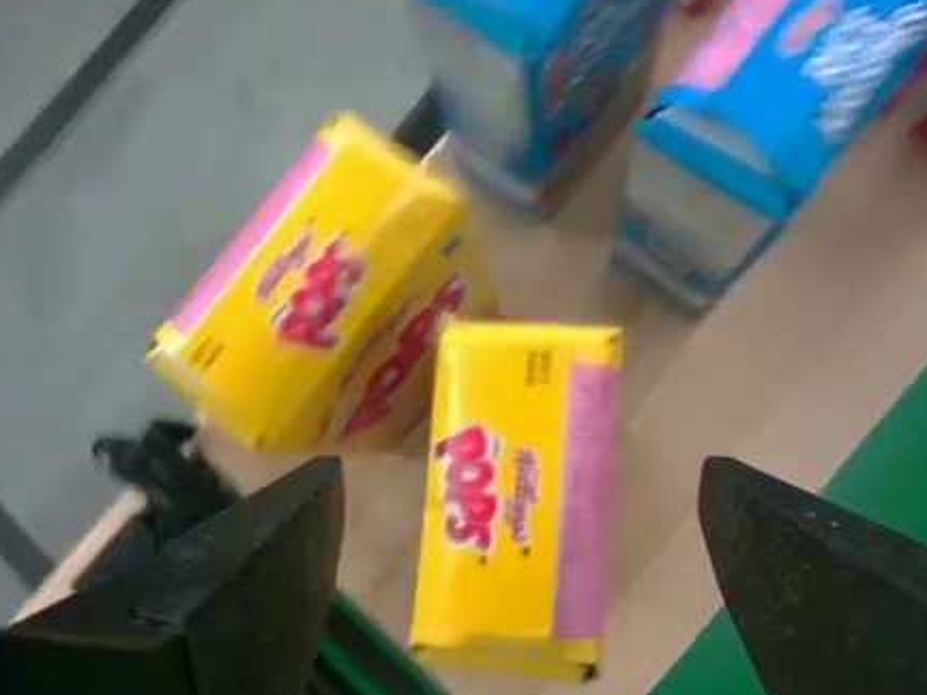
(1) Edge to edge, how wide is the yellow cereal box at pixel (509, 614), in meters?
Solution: 0.036 m wide.
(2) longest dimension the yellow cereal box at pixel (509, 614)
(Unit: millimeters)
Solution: close to 70 mm
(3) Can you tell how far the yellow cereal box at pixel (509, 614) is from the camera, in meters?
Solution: 0.136 m from the camera.
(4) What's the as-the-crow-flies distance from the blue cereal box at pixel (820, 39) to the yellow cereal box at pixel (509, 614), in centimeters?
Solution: 13.4 cm or so.
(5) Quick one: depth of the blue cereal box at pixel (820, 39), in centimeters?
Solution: Maybe 14.4 cm.
